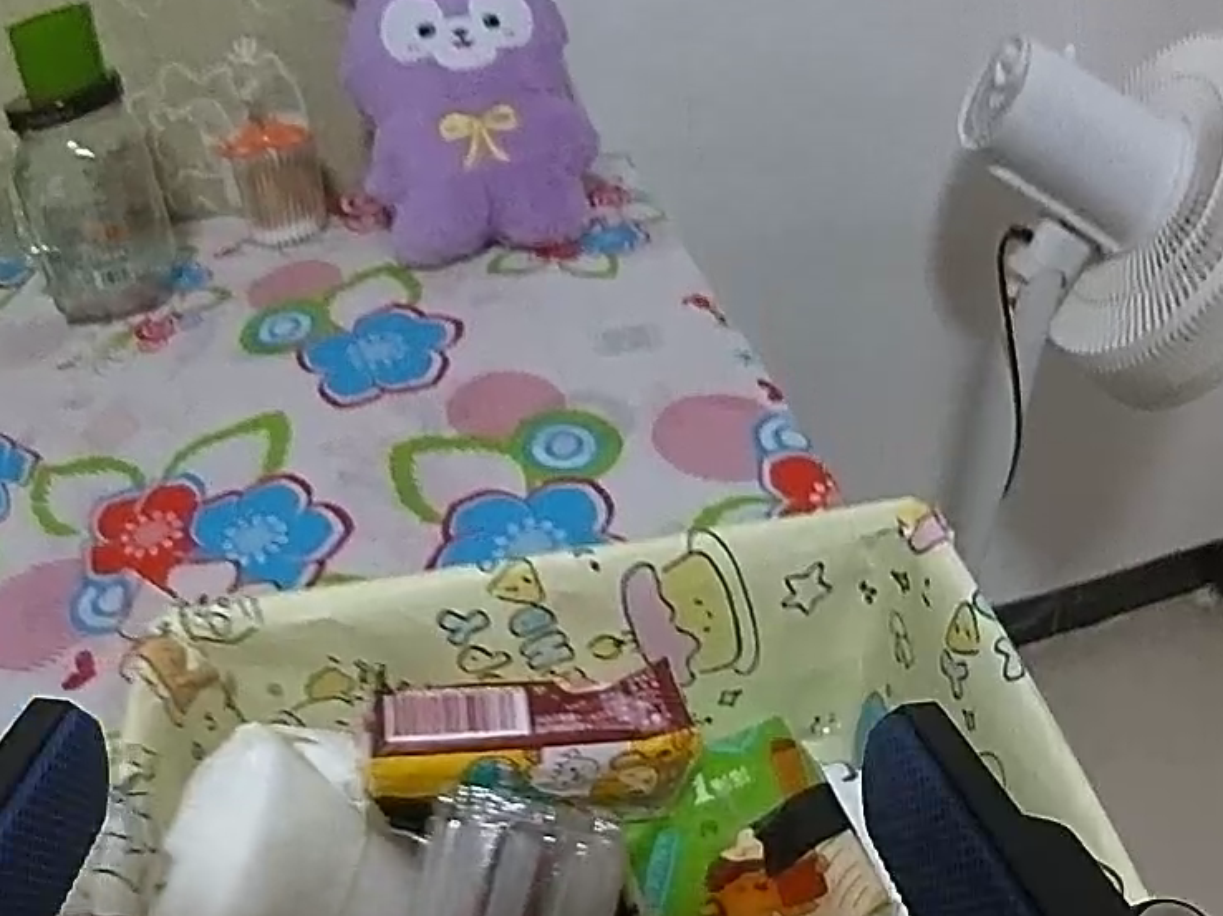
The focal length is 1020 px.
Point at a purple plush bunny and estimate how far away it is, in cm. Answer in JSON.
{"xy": [476, 96], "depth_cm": 56.2}
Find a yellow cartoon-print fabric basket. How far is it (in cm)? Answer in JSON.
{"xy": [658, 610], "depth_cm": 24.2}
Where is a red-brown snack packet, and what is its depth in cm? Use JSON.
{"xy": [526, 718], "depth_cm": 21.3}
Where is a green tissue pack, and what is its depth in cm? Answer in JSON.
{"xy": [741, 875], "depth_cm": 22.3}
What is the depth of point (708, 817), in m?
0.240
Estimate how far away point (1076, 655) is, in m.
1.144
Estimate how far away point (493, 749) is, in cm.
20.9
